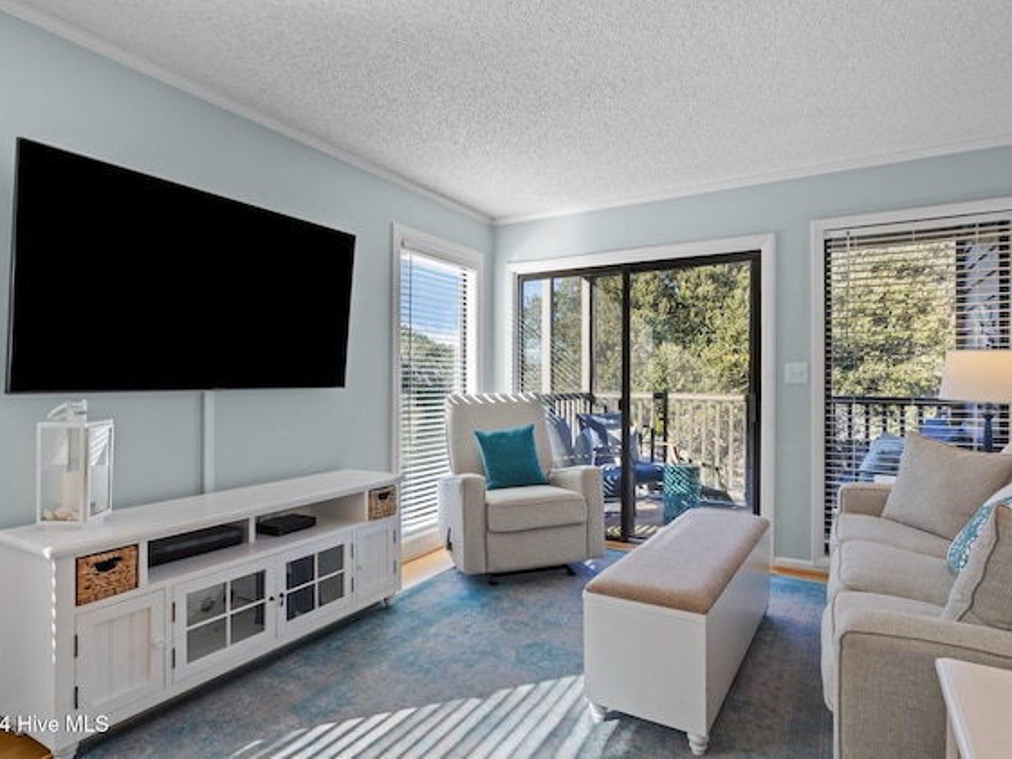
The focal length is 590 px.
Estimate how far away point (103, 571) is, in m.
1.870
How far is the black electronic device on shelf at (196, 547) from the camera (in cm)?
227.7
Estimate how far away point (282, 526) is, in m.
2.623
